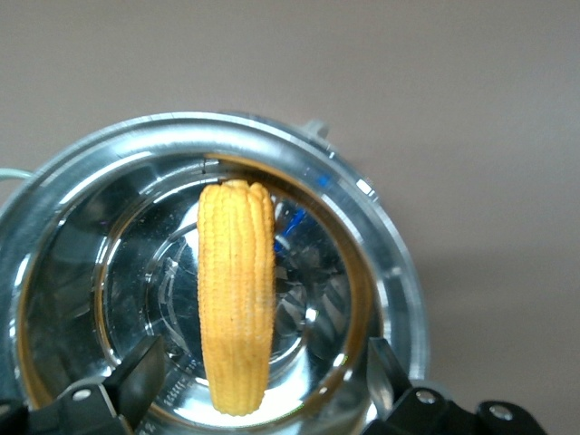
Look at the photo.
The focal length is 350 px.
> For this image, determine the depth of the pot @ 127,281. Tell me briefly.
The pot @ 127,281 sits about 263 mm away.
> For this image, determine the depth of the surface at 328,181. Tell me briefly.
The surface at 328,181 sits about 174 mm away.
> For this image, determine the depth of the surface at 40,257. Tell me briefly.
The surface at 40,257 sits about 197 mm away.
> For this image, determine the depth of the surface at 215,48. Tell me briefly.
The surface at 215,48 sits about 311 mm away.
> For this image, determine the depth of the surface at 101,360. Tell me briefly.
The surface at 101,360 sits about 251 mm away.
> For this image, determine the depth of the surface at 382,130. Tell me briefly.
The surface at 382,130 sits about 306 mm away.
